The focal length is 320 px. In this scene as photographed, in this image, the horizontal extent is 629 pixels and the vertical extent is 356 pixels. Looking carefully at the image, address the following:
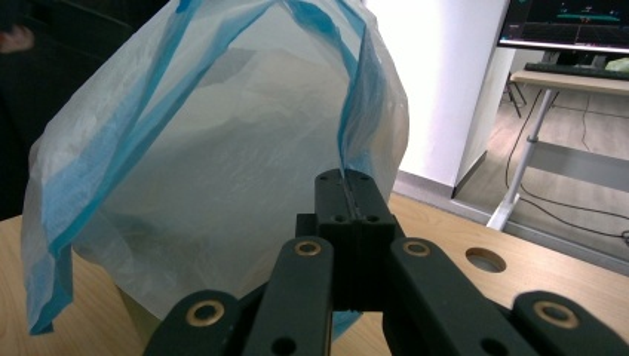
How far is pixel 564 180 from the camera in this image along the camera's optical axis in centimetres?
210.0

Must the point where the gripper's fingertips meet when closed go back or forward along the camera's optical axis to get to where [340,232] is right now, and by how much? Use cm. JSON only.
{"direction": "back", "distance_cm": 3.3}

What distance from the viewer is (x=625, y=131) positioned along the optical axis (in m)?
3.043

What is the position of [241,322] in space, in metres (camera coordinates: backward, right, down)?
(-0.055, -0.012, 0.025)

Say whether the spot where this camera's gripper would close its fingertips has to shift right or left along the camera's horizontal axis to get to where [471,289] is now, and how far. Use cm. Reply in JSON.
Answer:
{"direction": "right", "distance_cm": 1.9}

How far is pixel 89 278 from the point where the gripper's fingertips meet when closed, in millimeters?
375

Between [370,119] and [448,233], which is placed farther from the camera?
[448,233]

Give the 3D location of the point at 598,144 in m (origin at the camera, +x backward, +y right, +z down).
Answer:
(-2.665, 2.371, -0.274)

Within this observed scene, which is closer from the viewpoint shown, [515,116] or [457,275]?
[457,275]

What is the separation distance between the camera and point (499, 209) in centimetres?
166.9

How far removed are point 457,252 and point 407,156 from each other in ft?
5.012

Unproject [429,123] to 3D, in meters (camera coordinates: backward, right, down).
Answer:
(-1.758, 0.632, -0.293)

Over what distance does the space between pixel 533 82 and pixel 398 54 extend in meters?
0.665

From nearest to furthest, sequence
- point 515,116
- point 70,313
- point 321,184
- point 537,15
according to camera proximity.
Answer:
point 321,184 → point 70,313 → point 537,15 → point 515,116

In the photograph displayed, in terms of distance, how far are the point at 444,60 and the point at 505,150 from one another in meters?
1.331

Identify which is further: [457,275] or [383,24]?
[383,24]

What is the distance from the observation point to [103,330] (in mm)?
303

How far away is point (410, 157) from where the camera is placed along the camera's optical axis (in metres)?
1.892

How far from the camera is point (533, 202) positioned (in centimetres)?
182.7

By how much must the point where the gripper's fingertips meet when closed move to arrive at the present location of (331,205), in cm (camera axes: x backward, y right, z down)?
(2.4, -0.4, 0.1)

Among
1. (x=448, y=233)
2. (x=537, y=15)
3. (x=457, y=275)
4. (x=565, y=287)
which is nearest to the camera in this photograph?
(x=457, y=275)

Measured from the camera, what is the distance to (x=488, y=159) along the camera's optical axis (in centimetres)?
235.2

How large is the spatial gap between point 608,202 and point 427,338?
2.476 metres

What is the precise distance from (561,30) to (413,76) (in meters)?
0.637

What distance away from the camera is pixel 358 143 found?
0.116 m

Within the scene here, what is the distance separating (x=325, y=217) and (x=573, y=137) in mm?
3568

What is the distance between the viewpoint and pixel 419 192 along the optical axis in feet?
6.150
